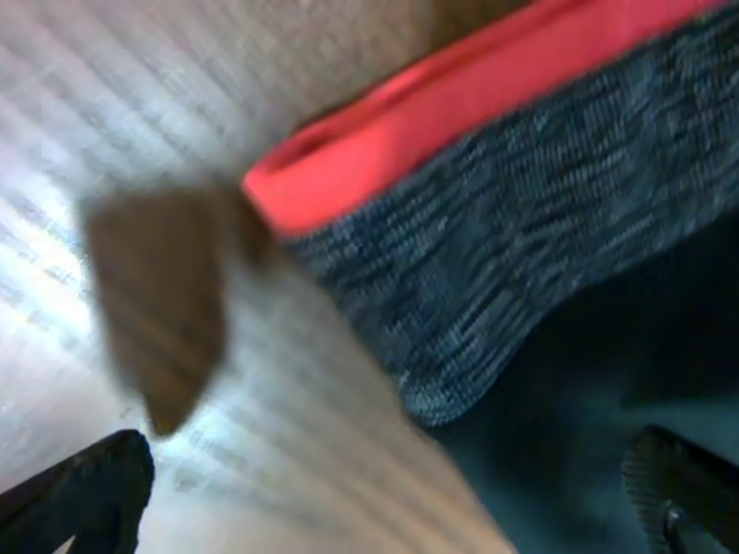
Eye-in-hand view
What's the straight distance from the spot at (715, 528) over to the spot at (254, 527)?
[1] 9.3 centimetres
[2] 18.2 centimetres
[1]
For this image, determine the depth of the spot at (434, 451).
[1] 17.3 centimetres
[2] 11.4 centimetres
[2]
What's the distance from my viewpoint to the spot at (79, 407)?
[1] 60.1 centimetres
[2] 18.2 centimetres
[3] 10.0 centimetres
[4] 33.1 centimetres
[3]
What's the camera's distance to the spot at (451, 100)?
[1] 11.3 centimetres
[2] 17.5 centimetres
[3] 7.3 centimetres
[3]
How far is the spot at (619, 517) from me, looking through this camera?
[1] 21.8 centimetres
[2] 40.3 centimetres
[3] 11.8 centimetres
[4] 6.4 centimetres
[3]
